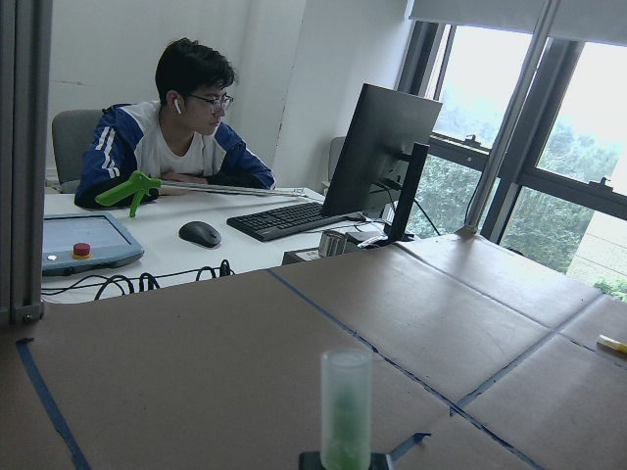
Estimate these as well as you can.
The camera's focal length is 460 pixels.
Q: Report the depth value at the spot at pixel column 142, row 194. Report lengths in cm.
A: about 115.9 cm
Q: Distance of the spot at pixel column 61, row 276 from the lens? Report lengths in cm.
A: about 83.2 cm
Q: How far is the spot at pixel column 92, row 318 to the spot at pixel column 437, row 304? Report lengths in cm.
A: about 58.7 cm
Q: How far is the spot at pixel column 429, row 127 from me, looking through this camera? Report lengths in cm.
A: about 135.8 cm
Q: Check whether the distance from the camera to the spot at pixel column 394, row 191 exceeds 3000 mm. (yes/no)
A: no
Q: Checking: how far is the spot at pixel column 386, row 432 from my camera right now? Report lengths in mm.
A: about 512 mm
